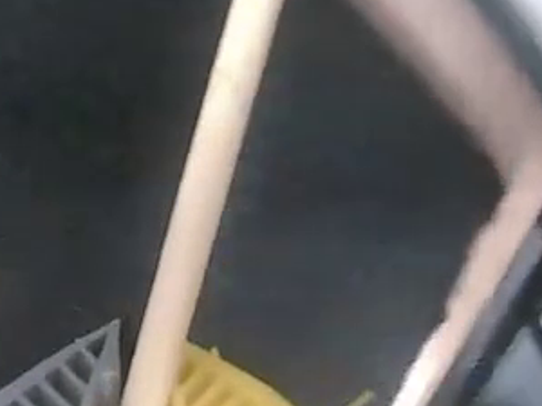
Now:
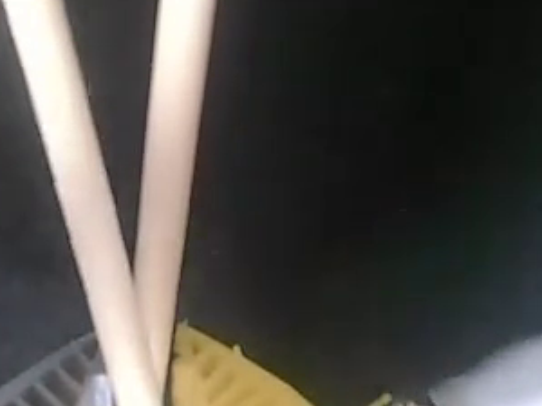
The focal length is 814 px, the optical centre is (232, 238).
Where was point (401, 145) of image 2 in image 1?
out of view
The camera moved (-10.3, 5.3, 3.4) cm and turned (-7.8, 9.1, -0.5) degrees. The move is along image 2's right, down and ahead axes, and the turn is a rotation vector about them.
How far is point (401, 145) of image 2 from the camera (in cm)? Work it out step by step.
In image 1: out of view, so can't triangulate
Estimated depth ≈ 15.5 cm
